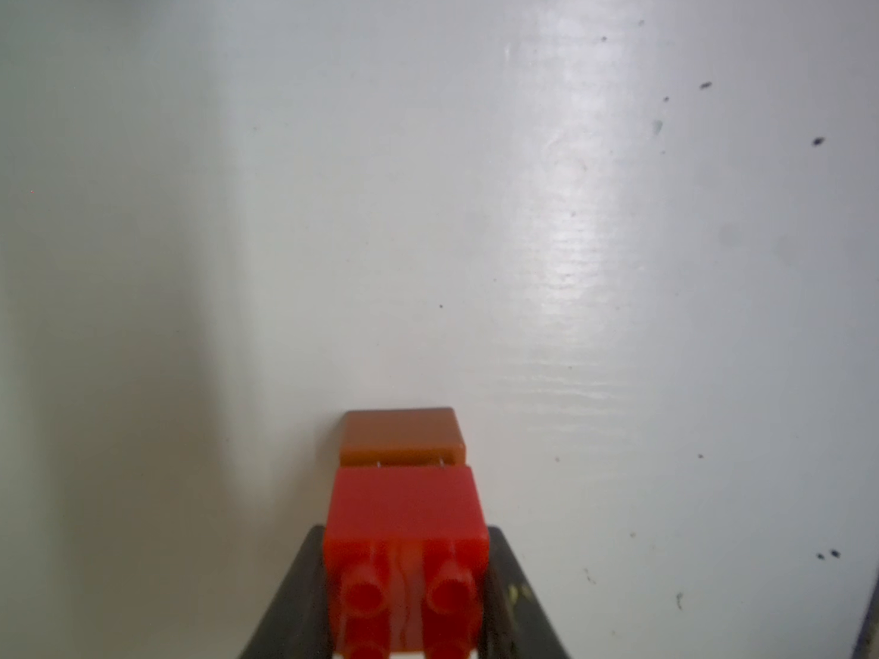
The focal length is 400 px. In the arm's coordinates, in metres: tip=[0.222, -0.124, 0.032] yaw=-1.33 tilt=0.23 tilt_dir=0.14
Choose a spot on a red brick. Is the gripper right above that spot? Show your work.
Red brick: pixel (404, 509)
Where the gripper would land: (405, 546)
Offset right in the image ~ 0.000 m
Offset up in the image ~ 0.018 m
Image right, in the arm's axes = (cos(yaw), sin(yaw)) = (cos(-1.33), sin(-1.33)) = (0.238, -0.971)
Image up, in the arm's axes = (-sin(yaw), cos(yaw)) = (0.971, 0.238)
Move = offset right * image right + offset up * image up = 0.000 * (0.238, -0.971) + 0.018 * (0.971, 0.238) = (0.017, 0.004) m
Target = tip + move = (0.222, -0.124) + (0.017, 0.004) = (0.239, -0.120) m
Distance to move = sqrt(0.017**2 + 0.004**2) = 0.017 m
Lined up (within 0.02 m)? 0.017 < 0.02, so yes
